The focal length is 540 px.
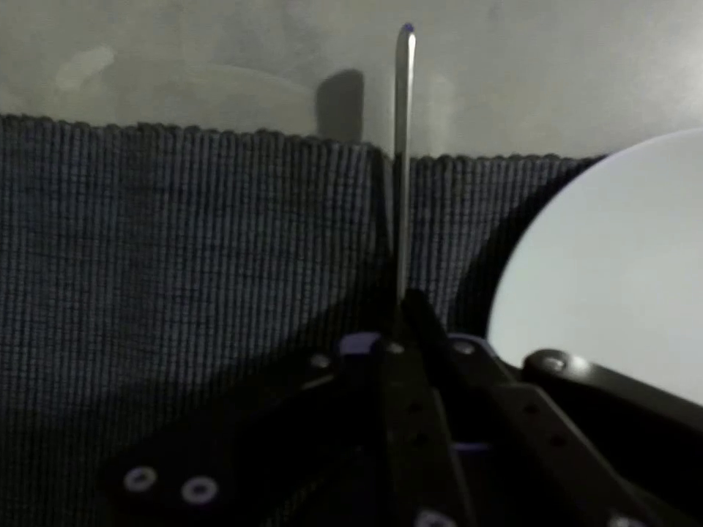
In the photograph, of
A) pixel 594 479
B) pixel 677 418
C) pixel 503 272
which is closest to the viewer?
pixel 594 479

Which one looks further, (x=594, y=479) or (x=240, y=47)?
(x=240, y=47)

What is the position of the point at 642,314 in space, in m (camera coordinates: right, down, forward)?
(0.091, 0.016, 0.178)

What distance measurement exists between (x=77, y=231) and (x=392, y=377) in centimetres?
12.4

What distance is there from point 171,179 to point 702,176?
16.5 centimetres

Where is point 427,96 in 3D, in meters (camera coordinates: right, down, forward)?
(0.025, -0.055, 0.180)

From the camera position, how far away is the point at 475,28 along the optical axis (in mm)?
179

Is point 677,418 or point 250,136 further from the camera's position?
point 250,136

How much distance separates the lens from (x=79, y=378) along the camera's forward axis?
17.7 centimetres

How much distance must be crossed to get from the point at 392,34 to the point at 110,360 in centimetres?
14.5

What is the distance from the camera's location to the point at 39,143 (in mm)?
172

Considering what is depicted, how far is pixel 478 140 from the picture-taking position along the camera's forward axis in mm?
181

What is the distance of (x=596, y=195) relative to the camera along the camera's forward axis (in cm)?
17.0

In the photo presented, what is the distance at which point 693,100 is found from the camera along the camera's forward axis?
184 millimetres

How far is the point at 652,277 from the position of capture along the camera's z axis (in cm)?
17.7

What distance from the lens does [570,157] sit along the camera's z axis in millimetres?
182

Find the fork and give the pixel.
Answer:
(404, 147)

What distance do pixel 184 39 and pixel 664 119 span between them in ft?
0.52
